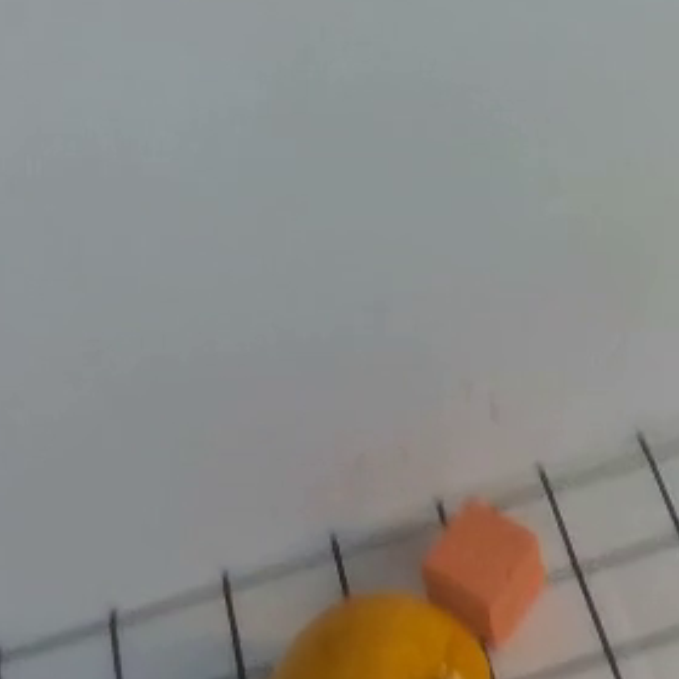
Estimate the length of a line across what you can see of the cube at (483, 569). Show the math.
Physical size ≈ 5.1 cm
Edges: (438, 536), (533, 607)
Apparent size = √((533 - 438)² + (607 - 536)²) = 119 px
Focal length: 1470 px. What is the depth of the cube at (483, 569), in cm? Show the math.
Distance = focal length × physical size / apparent size = 1470 × 5.1 / 119 = 63.0 cm
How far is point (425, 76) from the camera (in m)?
0.506
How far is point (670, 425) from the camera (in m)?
0.693
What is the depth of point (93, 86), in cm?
46.3
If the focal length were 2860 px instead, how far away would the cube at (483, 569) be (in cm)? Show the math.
Distance = focal length × physical size / apparent size = 2860 × 5.1 / 119 = 122.6 cm
